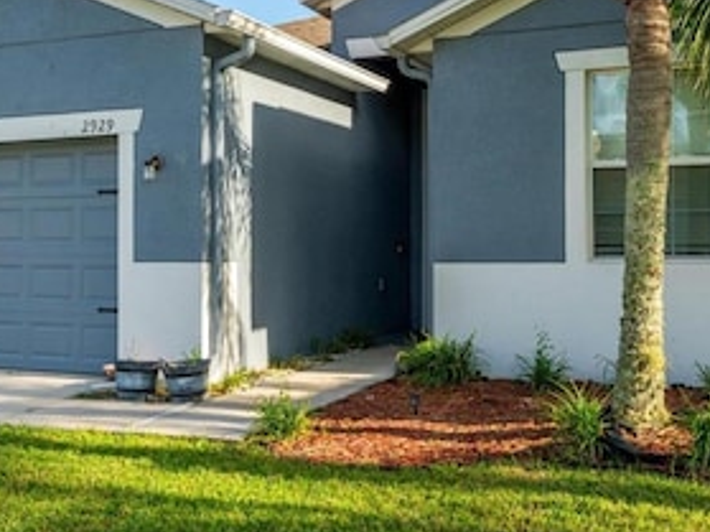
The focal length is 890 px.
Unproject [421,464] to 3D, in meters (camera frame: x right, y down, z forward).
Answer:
(0.43, 1.30, 6.01)

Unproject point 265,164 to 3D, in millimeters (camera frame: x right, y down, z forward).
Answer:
(-1008, -1155, 9879)

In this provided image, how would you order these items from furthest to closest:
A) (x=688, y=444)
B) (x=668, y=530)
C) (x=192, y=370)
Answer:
(x=192, y=370)
(x=688, y=444)
(x=668, y=530)

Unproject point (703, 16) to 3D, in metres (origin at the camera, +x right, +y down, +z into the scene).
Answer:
(2.84, -2.05, 7.29)

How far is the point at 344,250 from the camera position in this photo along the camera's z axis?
11.6 metres

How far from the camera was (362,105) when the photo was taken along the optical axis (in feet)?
40.0

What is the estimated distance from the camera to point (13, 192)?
31.7ft

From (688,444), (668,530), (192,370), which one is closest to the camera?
(668,530)

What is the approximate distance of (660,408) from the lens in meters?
6.38

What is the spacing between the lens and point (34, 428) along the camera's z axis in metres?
7.01

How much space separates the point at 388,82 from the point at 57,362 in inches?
218

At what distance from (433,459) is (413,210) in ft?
25.3

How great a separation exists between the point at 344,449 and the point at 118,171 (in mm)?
4291

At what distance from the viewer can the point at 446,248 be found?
936 cm

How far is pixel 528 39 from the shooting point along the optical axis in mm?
8957

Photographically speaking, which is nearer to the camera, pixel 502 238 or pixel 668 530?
pixel 668 530

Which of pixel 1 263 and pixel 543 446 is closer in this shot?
pixel 543 446

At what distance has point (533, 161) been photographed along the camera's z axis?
29.5ft

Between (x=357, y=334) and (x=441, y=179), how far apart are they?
3.03m

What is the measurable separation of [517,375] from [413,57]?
381cm

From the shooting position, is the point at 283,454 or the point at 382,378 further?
the point at 382,378

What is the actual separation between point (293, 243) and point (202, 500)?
5.47m

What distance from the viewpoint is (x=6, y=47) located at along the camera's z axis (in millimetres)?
9409
